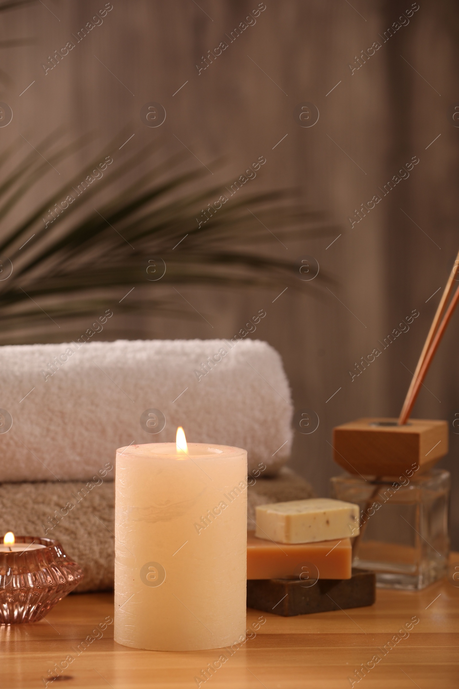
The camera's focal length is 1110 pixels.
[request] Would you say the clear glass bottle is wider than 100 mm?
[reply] no
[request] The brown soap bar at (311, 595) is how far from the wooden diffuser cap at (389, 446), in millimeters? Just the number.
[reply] 110
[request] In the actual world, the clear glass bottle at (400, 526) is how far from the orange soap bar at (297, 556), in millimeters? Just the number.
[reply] 101
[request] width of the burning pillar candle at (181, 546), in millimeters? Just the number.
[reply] 67
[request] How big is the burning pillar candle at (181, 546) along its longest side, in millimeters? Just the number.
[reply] 114
